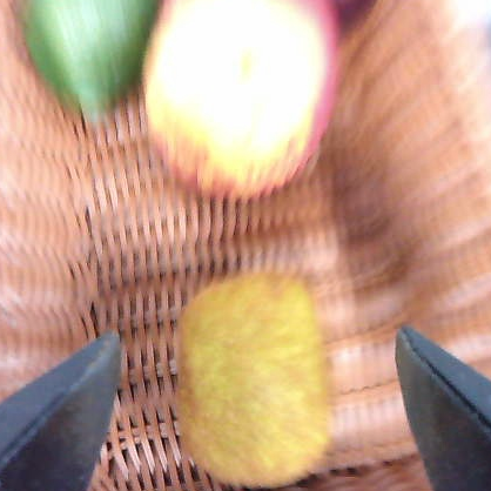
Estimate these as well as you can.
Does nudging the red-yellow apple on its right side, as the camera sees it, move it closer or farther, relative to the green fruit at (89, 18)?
closer
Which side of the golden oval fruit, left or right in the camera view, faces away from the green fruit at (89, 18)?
right
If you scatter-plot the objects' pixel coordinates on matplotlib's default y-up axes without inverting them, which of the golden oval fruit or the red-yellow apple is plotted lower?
the red-yellow apple
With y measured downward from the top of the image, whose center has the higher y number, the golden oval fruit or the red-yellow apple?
the golden oval fruit
